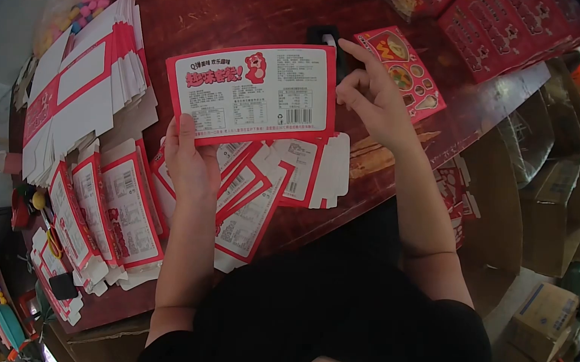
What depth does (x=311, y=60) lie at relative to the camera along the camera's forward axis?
0.254m

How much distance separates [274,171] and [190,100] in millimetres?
205

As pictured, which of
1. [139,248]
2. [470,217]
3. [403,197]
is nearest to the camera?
[403,197]

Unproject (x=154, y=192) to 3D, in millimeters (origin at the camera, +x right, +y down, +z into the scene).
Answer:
(-262, 21, 395)

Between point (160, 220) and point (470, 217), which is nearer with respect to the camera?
point (160, 220)

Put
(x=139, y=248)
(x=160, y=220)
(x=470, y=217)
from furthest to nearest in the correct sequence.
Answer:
(x=470, y=217) → (x=160, y=220) → (x=139, y=248)

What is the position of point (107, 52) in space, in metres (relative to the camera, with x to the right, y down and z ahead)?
(-0.378, -0.282, 0.317)

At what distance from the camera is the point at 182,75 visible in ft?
0.793

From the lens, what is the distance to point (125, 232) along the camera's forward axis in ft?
1.130

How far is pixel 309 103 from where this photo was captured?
277mm

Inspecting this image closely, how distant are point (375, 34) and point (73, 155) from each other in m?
0.686

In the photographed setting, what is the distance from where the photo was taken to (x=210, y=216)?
11.86 inches

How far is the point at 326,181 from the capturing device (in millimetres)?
422

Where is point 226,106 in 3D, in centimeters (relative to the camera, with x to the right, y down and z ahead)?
(-7.8, -9.3, 27.0)

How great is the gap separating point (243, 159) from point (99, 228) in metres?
0.304

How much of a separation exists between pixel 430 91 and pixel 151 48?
0.640 meters

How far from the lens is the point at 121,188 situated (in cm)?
35.0

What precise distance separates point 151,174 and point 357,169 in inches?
15.83

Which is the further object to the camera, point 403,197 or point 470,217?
point 470,217

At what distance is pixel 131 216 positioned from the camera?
34.7 centimetres

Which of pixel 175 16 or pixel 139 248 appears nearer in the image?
pixel 139 248

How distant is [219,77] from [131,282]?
480 millimetres

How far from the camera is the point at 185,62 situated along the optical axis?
0.770 feet
